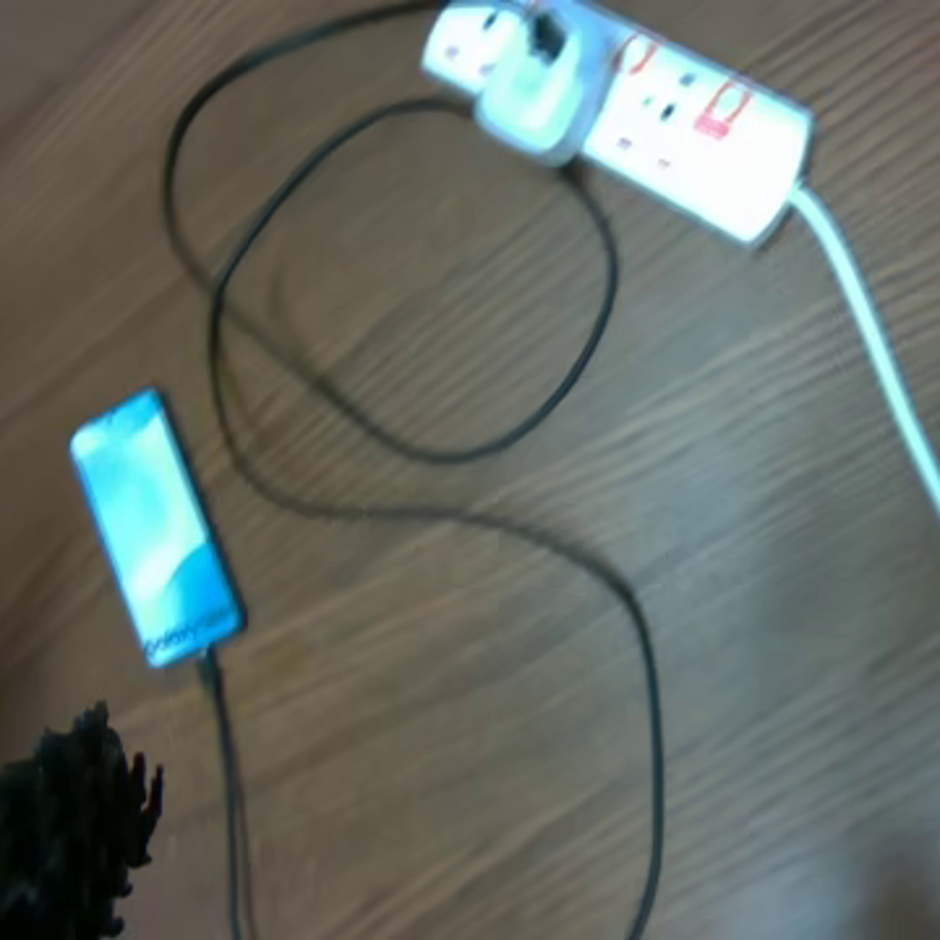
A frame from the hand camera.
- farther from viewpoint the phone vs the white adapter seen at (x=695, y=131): The phone
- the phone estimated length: 6.2 in
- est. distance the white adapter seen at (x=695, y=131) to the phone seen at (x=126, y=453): 15.0 in
